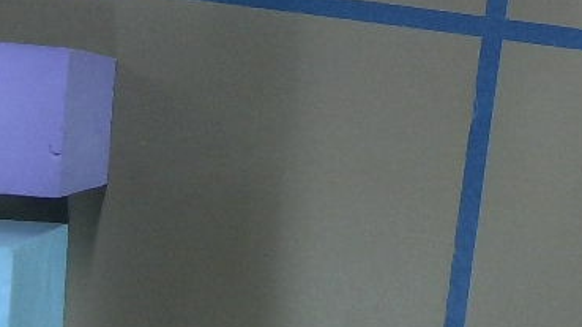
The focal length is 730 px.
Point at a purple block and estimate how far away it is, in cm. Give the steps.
Position in the image: (10, 116)
Edge pixels: (5, 192), (18, 44)
Size in the image = sqrt((18 - 5)^2 + (192 - 44)^2) = 149 px
Actual size: about 6.0 cm
Distance from the camera = focal length * actual size / size in the image = 730 * 6.0 / 149 = 29.4 cm
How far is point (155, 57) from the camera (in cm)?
35.6
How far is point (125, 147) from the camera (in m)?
0.35
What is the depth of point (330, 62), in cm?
35.7
